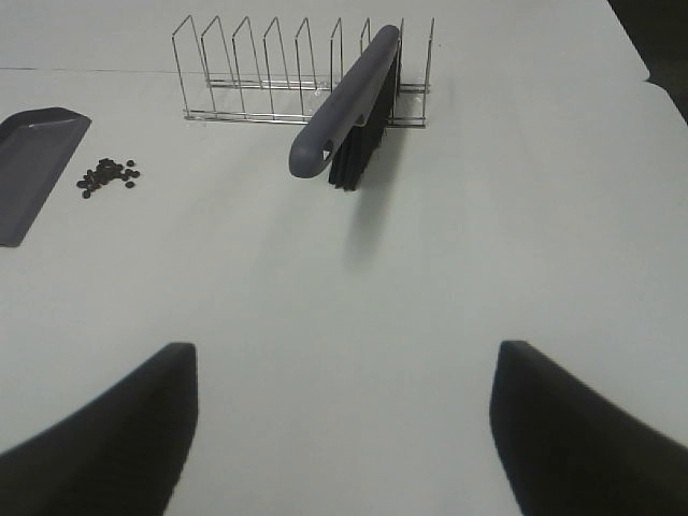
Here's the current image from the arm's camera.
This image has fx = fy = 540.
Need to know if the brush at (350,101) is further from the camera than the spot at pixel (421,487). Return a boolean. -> true
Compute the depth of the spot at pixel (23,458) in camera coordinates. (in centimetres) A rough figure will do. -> Measured from the camera, the spot at pixel (23,458) is 7 centimeters away.
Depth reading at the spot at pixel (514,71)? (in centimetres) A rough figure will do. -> The estimated depth of the spot at pixel (514,71) from the camera is 72 centimeters.
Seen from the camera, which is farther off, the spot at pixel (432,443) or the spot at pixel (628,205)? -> When the spot at pixel (432,443) and the spot at pixel (628,205) are compared by camera distance, the farther is the spot at pixel (628,205).
